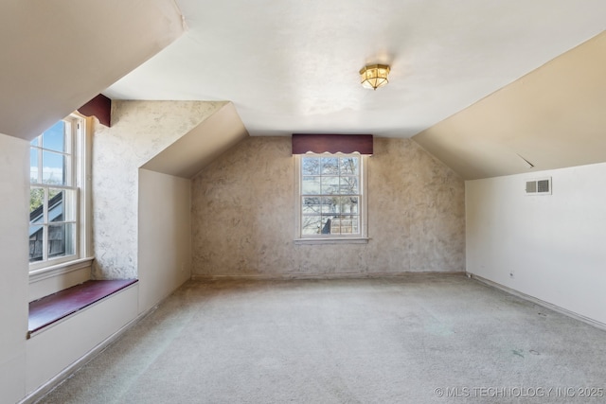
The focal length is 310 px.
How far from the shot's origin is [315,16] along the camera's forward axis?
185 cm

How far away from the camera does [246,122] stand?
4250 mm

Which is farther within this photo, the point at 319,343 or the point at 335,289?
the point at 335,289

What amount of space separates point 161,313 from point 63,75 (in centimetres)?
268

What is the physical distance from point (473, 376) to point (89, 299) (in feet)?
10.3

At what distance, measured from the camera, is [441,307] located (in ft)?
12.3

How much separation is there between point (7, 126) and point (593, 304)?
16.8 ft

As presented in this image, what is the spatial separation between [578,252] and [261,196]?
4.15 metres

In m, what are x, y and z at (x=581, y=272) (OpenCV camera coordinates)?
(2.98, 0.76, 3.30)

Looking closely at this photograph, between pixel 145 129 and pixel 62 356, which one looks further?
pixel 145 129

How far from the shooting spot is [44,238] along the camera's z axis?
2732 mm

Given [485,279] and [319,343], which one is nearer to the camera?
[319,343]

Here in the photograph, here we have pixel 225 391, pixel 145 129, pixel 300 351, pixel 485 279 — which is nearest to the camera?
pixel 225 391

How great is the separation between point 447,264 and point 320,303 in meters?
2.69

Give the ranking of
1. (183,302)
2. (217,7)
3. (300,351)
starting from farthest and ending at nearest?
(183,302), (300,351), (217,7)

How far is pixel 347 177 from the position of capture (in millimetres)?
5371

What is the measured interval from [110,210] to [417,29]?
10.7 ft

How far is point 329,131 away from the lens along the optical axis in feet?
15.6

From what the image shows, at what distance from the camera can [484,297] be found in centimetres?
413

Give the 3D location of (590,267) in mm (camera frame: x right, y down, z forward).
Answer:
(2995, 681, 3217)

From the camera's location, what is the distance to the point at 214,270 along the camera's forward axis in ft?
16.8

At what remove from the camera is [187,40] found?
83.2 inches

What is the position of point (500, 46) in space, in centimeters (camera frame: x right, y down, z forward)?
(140, -110, 219)
